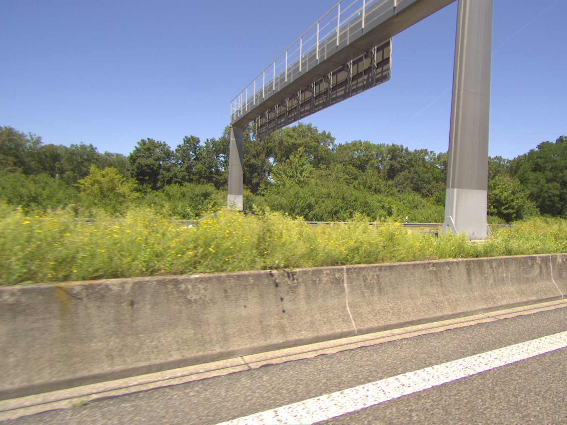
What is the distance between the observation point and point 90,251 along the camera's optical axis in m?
3.78

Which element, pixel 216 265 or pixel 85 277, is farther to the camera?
pixel 216 265

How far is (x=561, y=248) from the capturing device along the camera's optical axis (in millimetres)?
7060

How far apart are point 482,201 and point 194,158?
62.2 metres

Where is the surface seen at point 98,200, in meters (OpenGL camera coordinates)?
(-12.25, 0.76, -24.10)

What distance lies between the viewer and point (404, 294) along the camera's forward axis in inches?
194

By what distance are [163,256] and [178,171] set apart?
60.8 metres

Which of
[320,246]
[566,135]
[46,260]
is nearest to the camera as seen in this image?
[46,260]

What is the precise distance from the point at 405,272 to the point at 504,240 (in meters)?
2.75

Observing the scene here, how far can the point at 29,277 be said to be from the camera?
353 cm

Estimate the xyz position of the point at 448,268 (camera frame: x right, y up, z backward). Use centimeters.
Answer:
(265, -86, -544)

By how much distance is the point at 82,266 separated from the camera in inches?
138

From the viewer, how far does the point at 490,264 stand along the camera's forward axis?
5.90m

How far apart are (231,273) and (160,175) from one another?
5993 cm

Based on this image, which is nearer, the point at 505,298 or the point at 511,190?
the point at 505,298

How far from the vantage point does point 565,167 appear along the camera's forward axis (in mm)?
47138

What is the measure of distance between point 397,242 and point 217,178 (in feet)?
201

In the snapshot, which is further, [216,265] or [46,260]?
[216,265]

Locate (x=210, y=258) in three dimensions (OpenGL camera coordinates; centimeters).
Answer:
(-88, -54, -431)

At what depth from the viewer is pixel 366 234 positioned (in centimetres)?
508

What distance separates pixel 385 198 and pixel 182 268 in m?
37.1

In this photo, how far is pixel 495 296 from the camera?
18.7 feet

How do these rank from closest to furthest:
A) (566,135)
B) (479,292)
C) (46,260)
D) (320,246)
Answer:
1. (46,260)
2. (320,246)
3. (479,292)
4. (566,135)
